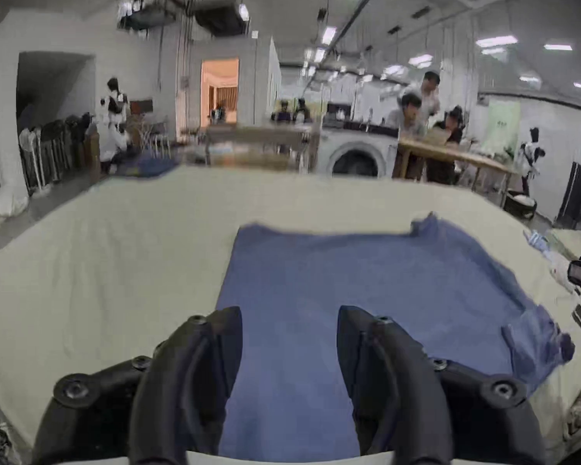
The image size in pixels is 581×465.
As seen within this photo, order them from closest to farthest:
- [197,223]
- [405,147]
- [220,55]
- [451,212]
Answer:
[197,223], [451,212], [405,147], [220,55]

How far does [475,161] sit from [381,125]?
3.290ft

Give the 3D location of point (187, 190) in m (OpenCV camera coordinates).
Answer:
(-0.353, -0.139, 0.694)

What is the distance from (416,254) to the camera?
1.450ft

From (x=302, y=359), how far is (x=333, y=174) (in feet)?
4.672

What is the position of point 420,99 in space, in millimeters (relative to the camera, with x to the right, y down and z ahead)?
(1387, -1356, 1766)

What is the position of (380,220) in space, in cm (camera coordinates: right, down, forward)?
(26.5, -3.2, 61.2)

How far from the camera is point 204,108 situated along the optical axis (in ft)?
17.737

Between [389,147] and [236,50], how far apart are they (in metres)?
5.770

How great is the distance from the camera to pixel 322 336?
28.0 centimetres

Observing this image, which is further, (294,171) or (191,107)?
(191,107)

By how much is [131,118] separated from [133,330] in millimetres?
5248

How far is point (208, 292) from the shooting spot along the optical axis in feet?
1.078

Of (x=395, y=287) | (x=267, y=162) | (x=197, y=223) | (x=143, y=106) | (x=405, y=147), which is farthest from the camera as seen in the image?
(x=143, y=106)

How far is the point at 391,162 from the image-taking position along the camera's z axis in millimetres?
1452

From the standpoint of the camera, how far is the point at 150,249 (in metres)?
0.397

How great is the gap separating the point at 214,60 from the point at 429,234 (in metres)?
6.728

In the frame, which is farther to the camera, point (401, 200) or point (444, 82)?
point (444, 82)

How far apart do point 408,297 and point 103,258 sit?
59.1cm

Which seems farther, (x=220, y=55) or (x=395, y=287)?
(x=220, y=55)

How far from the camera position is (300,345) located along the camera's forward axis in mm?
266

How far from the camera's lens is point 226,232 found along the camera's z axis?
0.488 m

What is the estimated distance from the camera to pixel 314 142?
1498 mm
